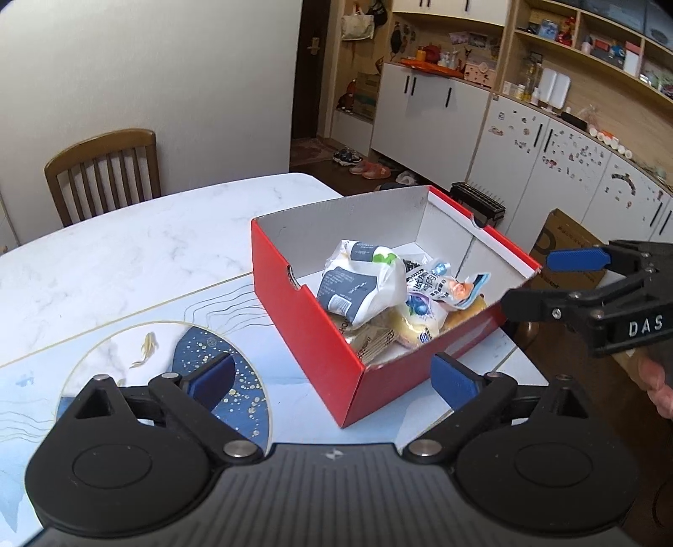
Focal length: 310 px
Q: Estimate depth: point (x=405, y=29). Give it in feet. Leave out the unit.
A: 6.3
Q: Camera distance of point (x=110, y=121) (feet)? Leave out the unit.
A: 2.7
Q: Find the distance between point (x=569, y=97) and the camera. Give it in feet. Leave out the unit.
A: 4.2
